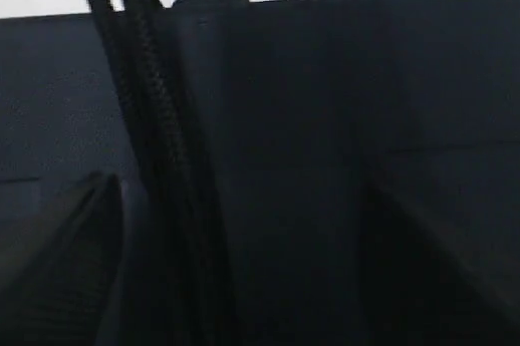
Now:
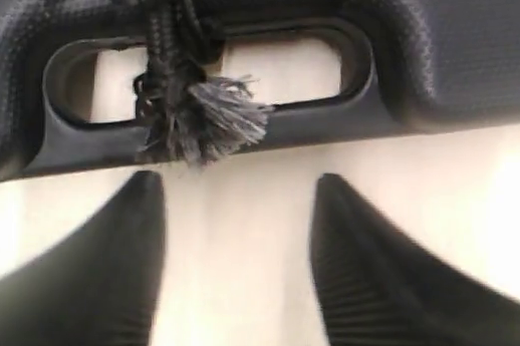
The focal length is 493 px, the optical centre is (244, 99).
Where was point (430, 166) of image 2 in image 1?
out of view
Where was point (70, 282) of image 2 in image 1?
on the gripper
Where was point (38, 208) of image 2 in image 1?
out of view
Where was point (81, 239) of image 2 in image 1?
on the gripper
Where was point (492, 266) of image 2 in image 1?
out of view
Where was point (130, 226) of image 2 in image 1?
on the gripper
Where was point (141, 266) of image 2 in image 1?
on the gripper
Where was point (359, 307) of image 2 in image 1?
on the gripper
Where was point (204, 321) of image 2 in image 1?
out of view
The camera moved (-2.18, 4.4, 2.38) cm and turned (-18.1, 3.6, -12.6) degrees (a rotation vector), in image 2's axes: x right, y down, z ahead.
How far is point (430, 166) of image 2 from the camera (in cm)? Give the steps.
Match in image 1: out of view, so can't triangulate
Estimated depth ≈ 18.8 cm
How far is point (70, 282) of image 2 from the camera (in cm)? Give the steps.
Match in image 1: it moves with the camera, so can't triangulate
Estimated depth ≈ 6.7 cm
